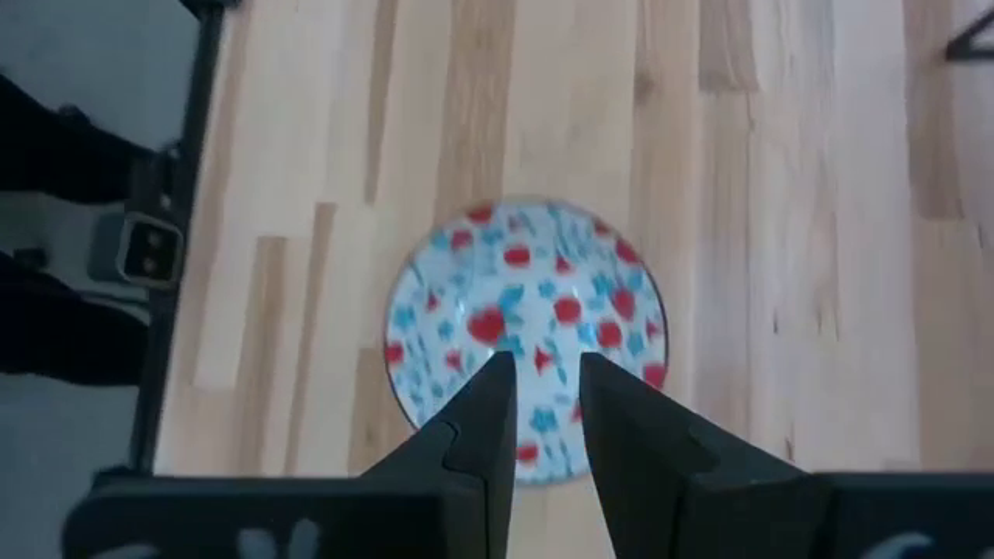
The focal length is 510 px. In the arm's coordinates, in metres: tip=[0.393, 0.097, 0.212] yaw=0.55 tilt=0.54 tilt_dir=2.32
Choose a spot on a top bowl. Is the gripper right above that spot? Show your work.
Top bowl: pixel (528, 336)
Going straight down, the gripper lands at: (554, 367)
Error right in the image ~ -0.013 m
Error up in the image ~ 0.016 m
Image right, in the arm's axes = (cos(yaw), sin(yaw)) = (cos(0.55), sin(0.55)) = (0.853, 0.523)
Image up, in the arm's axes = (-sin(yaw), cos(yaw)) = (-0.523, 0.853)
Move = error right * image right + error up * image up = -0.013 * (0.853, 0.523) + 0.016 * (-0.523, 0.853) = (-0.019, 0.007) m
New position = tip + move = (0.393, 0.097) + (-0.019, 0.007) = (0.374, 0.104) m
Length of the move = sqrt((-0.019)**2 + 0.007**2) = 0.02025 m
Lined up (within 0.02 m)? 0.02025 >= 0.02, so no
